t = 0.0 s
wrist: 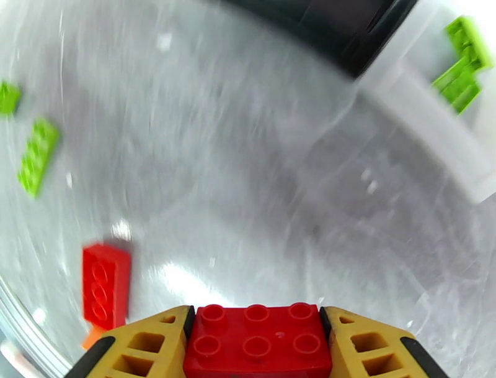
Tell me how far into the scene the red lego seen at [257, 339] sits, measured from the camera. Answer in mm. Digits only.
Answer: 67
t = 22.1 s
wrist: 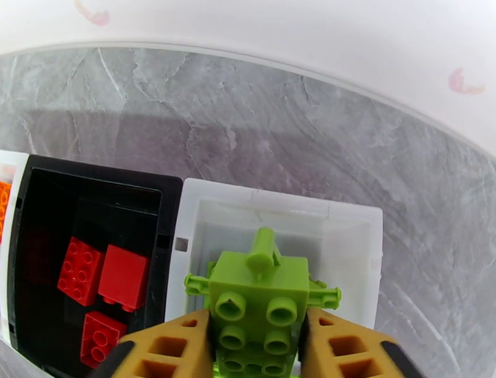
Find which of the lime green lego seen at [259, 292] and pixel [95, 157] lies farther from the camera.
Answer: pixel [95, 157]
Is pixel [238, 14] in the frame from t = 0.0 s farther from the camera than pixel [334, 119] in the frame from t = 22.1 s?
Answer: no
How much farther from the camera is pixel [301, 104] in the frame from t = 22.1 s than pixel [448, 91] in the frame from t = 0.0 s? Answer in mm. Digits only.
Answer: 117
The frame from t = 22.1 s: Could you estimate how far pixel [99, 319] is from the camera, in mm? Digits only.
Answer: 151
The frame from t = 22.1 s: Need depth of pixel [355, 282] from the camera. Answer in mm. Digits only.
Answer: 149
